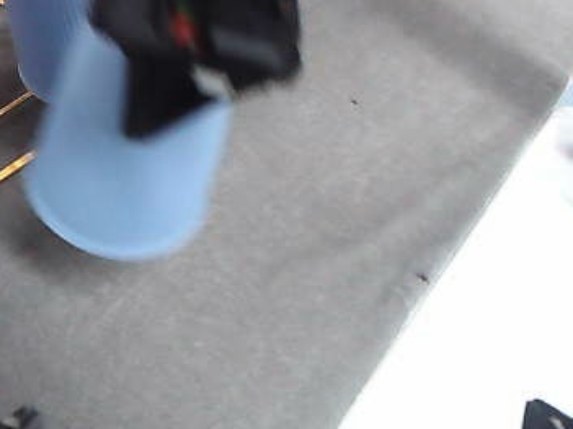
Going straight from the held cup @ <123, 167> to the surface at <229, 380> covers 16.5 centimetres.
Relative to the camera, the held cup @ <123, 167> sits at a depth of 31.1 centimetres.
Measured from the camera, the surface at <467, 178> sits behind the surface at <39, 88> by 9.8 centimetres.
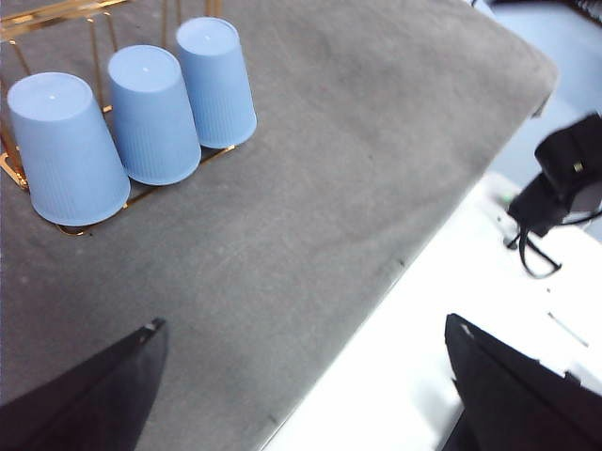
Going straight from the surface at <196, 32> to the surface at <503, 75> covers 59.3 centimetres.
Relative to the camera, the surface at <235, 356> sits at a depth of 39.2 centimetres.
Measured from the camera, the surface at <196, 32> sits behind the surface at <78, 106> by 8.3 centimetres.
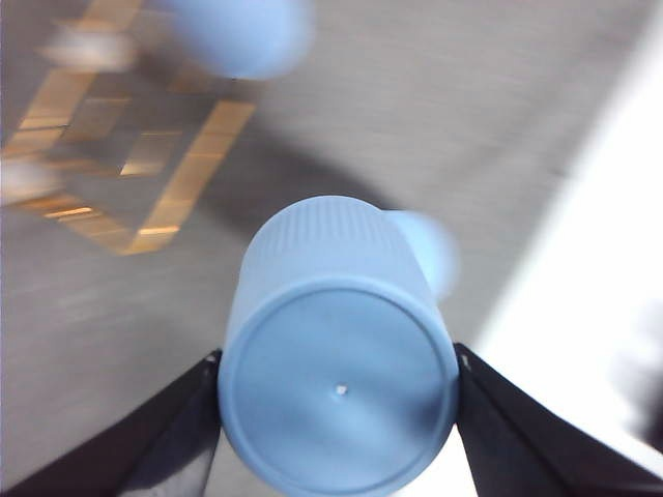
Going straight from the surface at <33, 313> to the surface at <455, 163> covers 36.0 centimetres.
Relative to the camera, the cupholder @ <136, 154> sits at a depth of 38.5 centimetres.
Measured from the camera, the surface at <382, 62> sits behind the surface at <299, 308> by 27.7 centimetres.
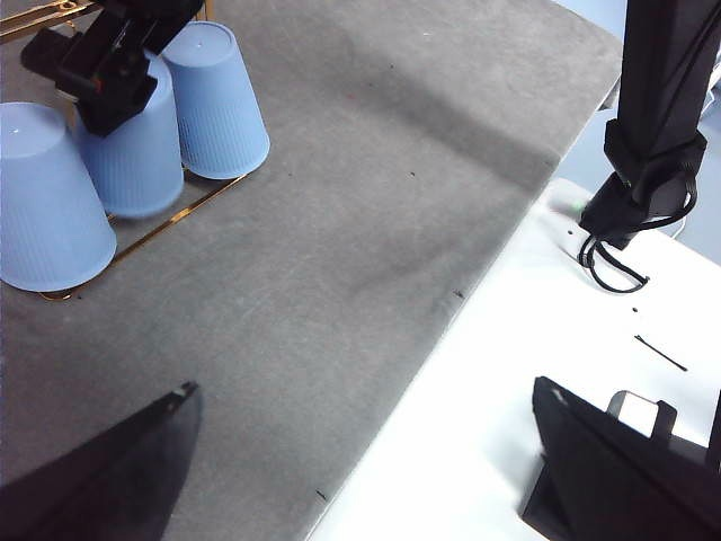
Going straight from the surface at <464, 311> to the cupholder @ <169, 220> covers 28.8 centimetres.
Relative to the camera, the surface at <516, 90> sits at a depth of 70.8 centimetres.
